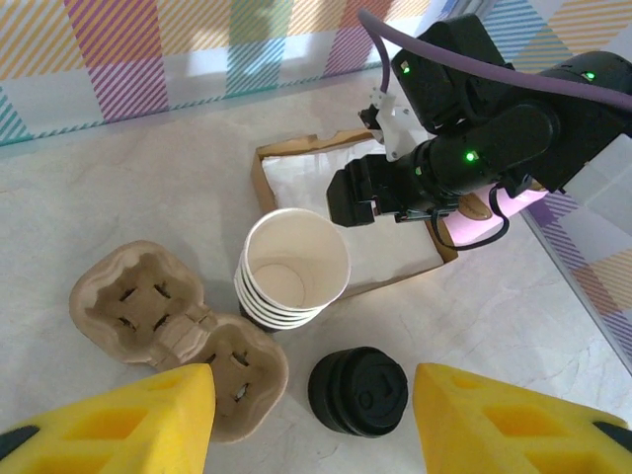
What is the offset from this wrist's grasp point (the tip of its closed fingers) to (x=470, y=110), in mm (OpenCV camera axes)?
(113, -126, 180)

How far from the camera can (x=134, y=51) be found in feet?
1.493

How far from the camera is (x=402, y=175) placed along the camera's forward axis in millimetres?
360

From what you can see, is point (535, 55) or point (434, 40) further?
point (535, 55)

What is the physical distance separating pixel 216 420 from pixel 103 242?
0.791 ft

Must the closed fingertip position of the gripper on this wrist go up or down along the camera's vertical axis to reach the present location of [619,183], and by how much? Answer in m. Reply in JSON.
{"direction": "up", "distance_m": 0.066}

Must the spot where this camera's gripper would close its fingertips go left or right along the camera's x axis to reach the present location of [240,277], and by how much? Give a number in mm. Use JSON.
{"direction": "left", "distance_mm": 61}

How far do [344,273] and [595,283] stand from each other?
1.847 ft

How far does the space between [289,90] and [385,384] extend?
0.470m

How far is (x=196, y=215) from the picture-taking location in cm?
49.1

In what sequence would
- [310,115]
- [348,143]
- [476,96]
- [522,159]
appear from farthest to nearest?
[310,115] → [348,143] → [476,96] → [522,159]

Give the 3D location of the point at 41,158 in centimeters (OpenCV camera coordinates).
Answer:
(-32.9, -9.8, 47.0)

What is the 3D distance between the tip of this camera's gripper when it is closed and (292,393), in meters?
0.372

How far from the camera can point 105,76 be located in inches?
18.33

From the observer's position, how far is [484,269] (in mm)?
572

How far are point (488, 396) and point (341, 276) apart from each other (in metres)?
0.250

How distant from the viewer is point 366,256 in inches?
19.44

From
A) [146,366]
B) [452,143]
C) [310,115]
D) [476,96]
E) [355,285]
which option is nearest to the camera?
[476,96]

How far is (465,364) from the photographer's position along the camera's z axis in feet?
1.652

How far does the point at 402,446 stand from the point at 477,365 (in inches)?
5.87

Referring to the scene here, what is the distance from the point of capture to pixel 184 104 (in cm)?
56.4

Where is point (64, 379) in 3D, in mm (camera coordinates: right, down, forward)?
(-248, 142, 387)

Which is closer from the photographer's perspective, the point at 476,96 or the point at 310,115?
the point at 476,96

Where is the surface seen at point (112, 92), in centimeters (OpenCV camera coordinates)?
(-25.2, -18.5, 48.8)

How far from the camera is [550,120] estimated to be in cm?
21.9

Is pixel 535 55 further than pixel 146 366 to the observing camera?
Yes

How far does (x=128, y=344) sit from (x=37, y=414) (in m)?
0.116
